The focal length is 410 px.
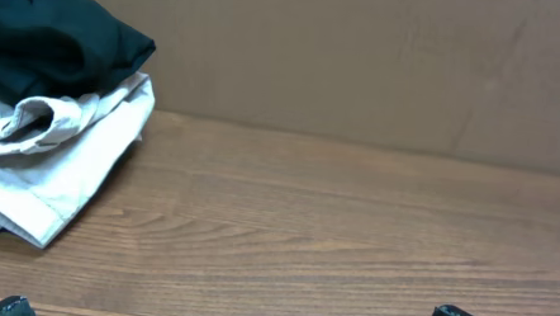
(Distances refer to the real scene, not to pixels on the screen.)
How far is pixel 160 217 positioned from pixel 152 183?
2.45 inches

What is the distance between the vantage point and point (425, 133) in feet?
2.172

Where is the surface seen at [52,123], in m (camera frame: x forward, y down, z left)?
(0.281, -0.025, 0.164)

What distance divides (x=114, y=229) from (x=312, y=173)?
266 millimetres

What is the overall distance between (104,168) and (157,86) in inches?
10.18

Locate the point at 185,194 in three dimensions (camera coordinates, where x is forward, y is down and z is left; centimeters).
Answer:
(42.9, 3.9, 10.1)

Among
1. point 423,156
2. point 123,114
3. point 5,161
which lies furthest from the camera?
point 423,156

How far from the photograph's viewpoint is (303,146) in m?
0.604

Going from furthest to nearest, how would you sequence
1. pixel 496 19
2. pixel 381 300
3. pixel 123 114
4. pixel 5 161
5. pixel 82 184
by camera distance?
pixel 496 19 → pixel 123 114 → pixel 381 300 → pixel 82 184 → pixel 5 161

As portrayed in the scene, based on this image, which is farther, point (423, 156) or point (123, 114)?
point (423, 156)

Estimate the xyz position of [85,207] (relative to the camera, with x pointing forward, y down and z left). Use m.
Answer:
(0.371, 0.047, 0.185)

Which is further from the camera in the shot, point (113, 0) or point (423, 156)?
point (423, 156)

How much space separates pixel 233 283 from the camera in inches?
13.15

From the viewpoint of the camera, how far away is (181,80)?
0.583 meters

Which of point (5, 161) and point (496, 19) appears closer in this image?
point (5, 161)

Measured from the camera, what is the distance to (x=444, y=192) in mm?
573

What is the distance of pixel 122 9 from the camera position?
0.526 meters

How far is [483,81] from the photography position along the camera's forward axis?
0.623 m

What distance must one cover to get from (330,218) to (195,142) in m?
0.205

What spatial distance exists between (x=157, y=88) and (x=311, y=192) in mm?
273

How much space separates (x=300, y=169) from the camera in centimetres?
53.8

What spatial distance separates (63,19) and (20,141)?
0.387 ft

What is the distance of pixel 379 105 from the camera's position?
62.9cm
